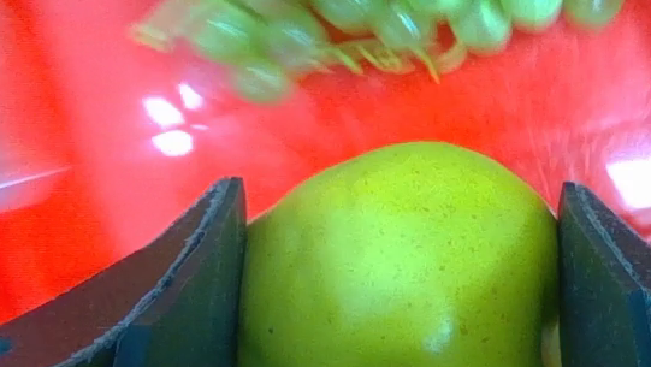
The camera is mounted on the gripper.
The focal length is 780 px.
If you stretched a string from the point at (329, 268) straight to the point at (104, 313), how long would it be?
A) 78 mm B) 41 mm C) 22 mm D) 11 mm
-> B
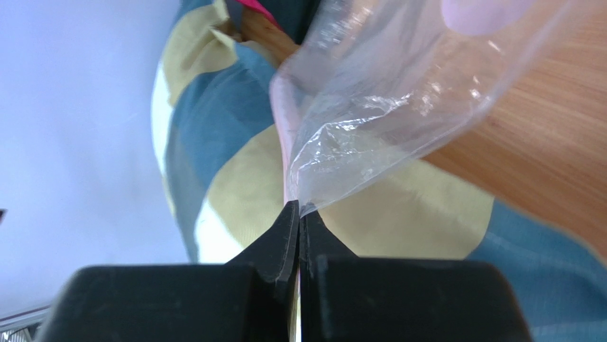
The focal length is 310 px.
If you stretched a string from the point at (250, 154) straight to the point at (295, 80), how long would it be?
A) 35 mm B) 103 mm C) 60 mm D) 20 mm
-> B
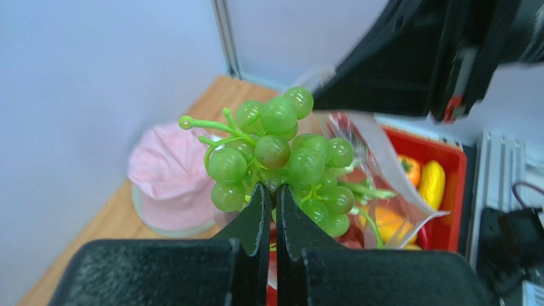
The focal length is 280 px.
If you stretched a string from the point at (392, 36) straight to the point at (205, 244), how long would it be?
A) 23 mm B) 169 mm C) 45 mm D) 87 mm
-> B
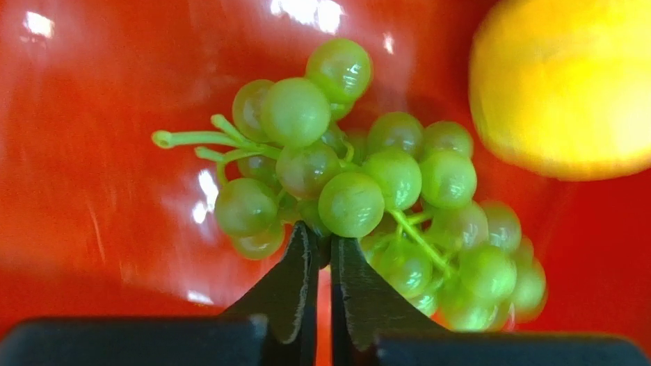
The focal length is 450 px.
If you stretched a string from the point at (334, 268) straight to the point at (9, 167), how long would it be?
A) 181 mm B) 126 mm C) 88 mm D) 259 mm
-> B
